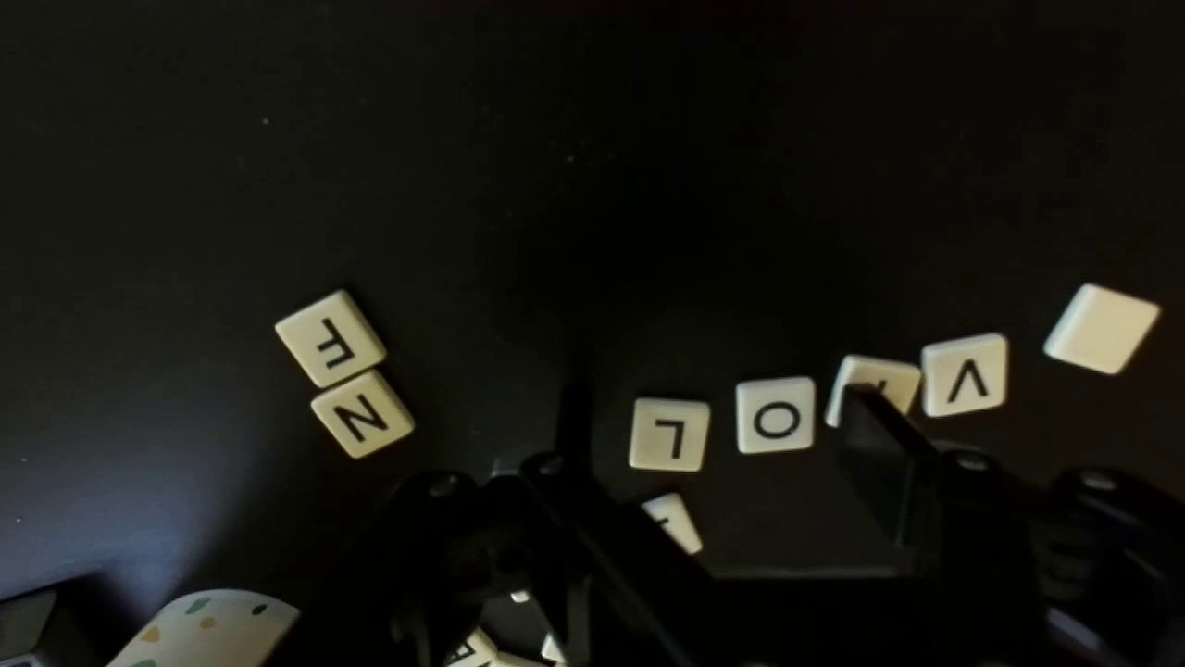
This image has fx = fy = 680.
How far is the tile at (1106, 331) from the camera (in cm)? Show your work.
Actual span: about 2.1 cm
Opposite edges: (1062, 316), (1140, 343)
Span in pixels = sqrt((1140 - 1062)^2 + (343 - 316)^2) = 83 px
Distance = focal length * actual span / span in pixels = 680 * 2.1 / 83 = 17.2 cm
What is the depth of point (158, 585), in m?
0.20
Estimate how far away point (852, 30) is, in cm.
13.8
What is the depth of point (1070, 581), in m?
0.12
